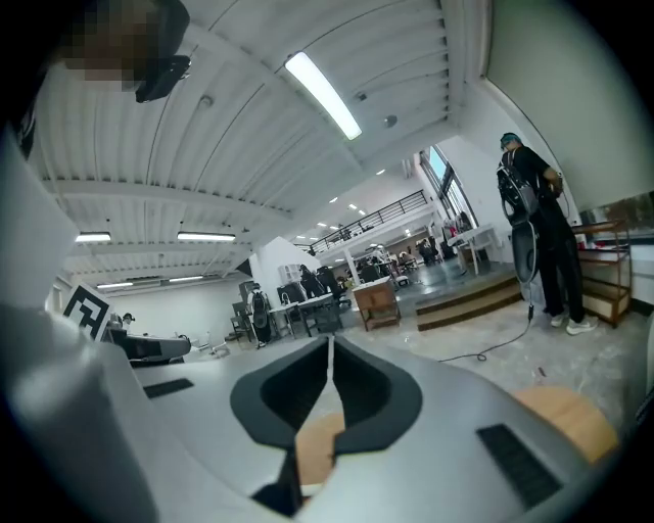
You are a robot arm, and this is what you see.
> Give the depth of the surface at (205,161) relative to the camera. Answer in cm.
142.8
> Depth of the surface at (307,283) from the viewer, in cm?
408.1
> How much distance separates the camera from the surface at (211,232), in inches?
116.4
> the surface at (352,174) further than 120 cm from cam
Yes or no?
yes
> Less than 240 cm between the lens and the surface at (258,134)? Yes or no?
yes
